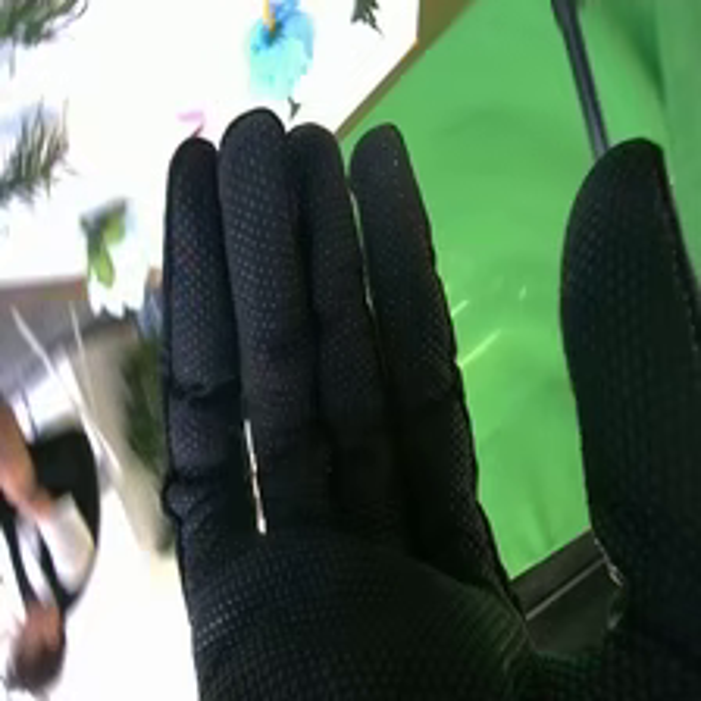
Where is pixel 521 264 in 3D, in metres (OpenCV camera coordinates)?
(0.635, -0.179, 1.338)

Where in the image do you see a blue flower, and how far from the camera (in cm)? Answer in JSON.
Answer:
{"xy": [280, 54], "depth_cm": 20.9}

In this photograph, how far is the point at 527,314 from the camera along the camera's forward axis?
136.5 cm

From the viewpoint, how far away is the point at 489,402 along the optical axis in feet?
4.738

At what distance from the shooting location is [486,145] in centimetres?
128.4

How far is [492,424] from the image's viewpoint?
1451 millimetres

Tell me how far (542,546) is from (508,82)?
1.037m

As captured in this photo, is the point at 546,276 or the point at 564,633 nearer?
the point at 546,276

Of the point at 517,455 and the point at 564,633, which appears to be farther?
the point at 564,633

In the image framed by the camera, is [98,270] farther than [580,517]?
No

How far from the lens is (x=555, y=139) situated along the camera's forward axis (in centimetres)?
122.6

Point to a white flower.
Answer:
(126,267)

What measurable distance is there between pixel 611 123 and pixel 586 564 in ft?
6.064

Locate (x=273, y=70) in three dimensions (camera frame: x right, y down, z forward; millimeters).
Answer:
(-48, -94, 211)

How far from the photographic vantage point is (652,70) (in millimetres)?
1108

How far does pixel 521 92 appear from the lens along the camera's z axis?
1222mm

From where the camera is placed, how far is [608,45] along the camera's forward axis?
112.4 cm

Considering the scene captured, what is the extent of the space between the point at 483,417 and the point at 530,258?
0.397 m

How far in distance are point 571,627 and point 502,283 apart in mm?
1615
